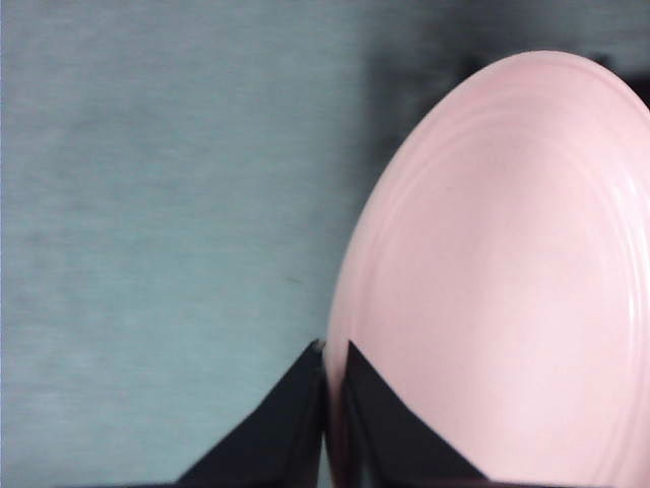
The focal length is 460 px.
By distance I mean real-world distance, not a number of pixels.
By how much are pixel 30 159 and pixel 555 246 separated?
45.0 centimetres

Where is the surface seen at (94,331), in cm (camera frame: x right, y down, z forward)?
(-20.8, 7.7, 40.6)

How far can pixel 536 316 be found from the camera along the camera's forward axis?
161 millimetres

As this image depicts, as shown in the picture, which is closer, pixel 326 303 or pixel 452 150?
pixel 452 150

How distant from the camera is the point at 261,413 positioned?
8.7 centimetres

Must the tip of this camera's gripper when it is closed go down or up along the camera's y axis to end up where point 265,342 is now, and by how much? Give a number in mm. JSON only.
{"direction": "down", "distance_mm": 52}

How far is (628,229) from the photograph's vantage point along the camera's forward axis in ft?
0.62

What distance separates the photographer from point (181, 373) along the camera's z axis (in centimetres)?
39.3

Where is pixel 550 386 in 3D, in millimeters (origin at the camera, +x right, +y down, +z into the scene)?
(80, 52, 170)

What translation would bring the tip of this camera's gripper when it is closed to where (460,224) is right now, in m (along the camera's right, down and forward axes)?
(0.037, -0.036, 0.014)

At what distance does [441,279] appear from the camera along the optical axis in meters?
0.14

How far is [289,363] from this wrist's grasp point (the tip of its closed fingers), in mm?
270

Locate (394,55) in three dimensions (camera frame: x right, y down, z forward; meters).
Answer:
(0.051, -0.157, 0.384)

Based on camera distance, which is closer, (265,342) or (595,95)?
(595,95)

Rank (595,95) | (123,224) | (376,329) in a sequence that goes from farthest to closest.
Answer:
(123,224) > (595,95) > (376,329)

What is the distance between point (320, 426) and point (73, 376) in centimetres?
38.1

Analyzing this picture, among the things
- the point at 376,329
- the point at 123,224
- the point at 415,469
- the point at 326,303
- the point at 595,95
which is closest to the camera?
the point at 415,469

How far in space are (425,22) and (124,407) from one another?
1.347 feet

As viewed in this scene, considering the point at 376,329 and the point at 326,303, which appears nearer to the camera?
the point at 376,329

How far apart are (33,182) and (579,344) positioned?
455 millimetres

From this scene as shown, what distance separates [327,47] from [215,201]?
0.16 metres

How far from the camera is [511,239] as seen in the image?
5.91 inches

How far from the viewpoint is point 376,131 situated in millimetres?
383

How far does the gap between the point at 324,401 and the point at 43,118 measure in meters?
0.44

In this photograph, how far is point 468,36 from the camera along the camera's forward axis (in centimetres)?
37.6

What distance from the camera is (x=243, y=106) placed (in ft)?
1.31

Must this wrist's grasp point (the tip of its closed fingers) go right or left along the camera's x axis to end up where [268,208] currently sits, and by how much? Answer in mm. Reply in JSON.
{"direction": "left", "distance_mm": 55}
